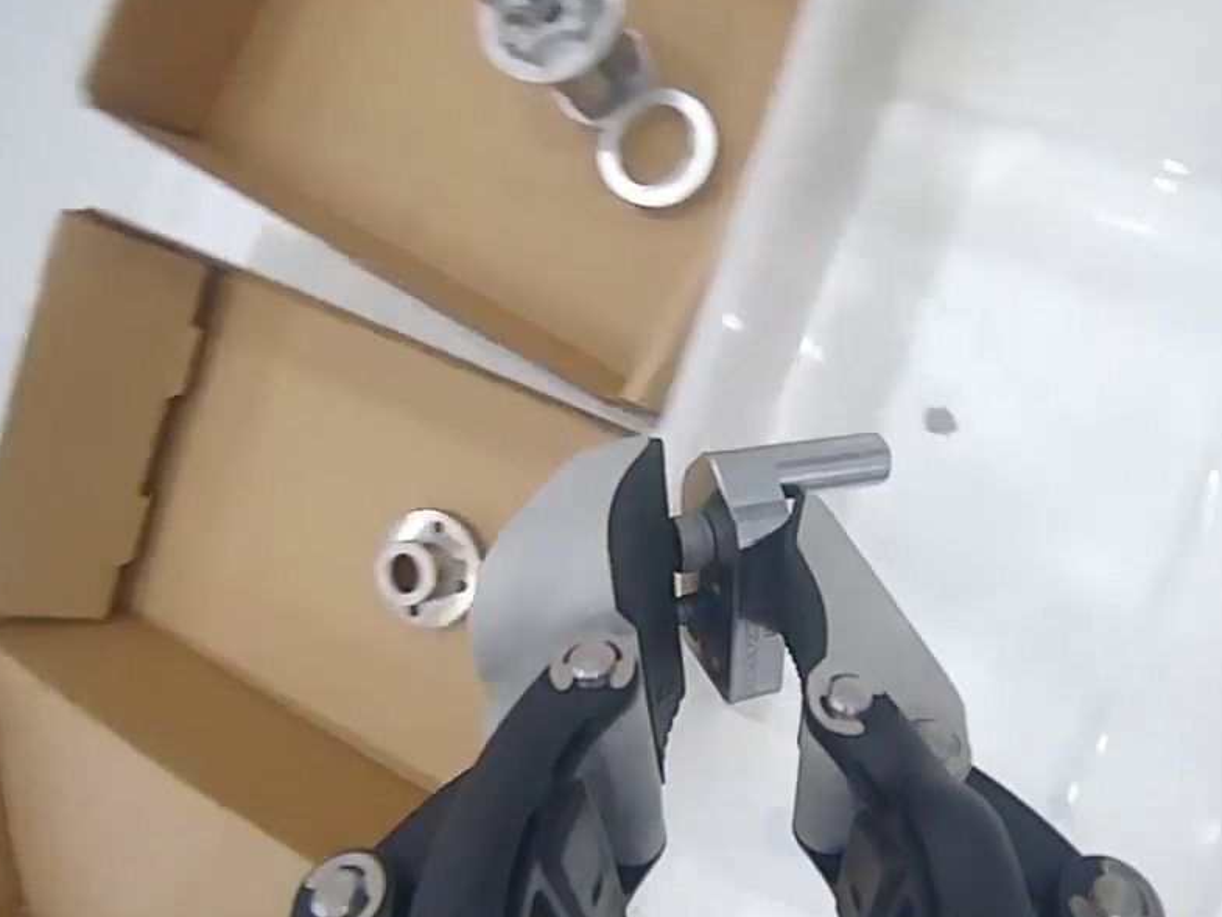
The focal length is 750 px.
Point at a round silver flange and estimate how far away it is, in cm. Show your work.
Location: (430, 561)
Edges: (416, 624), (437, 509)
Span in the image = √((437 − 416)² + (624 − 509)²) = 117 px
Physical span ≈ 5.6 cm
Depth = focal length × physical span ÷ span in the image = 750 × 5.6 ÷ 117 = 35.9 cm
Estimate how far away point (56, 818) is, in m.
0.379
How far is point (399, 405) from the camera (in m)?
0.349
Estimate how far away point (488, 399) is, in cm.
33.7
